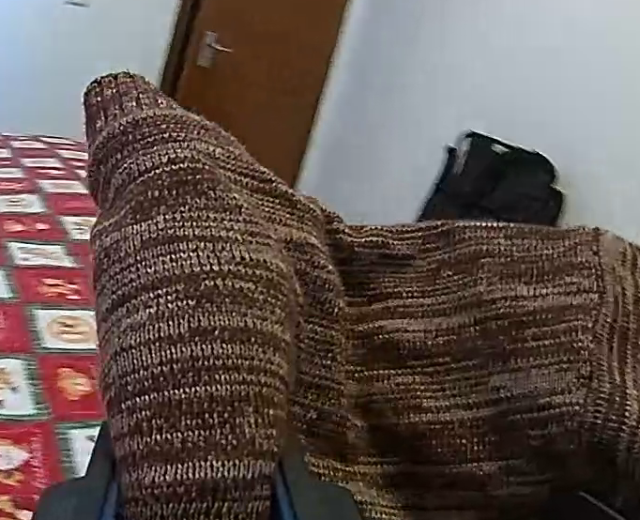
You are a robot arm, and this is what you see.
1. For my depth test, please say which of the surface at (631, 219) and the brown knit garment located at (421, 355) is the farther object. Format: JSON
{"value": "surface at (631, 219)"}
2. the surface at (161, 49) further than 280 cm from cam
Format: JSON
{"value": false}
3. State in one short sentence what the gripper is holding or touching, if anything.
The gripper appears to be holding a brown striped knit garment.
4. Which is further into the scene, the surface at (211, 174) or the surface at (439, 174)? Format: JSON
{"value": "surface at (439, 174)"}
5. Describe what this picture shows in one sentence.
A brown striped knit garment fills much of the view, with a red and white patterned cloth on the left and a wooden door, a pale wall and a black bag-like object behind it.
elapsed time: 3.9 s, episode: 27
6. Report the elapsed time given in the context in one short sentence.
The elapsed time is 3.9 s.
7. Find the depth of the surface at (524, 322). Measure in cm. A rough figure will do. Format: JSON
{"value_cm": 16}
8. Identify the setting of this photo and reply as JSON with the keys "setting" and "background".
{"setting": "indoor room", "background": ["brown door", "pale wall"]}
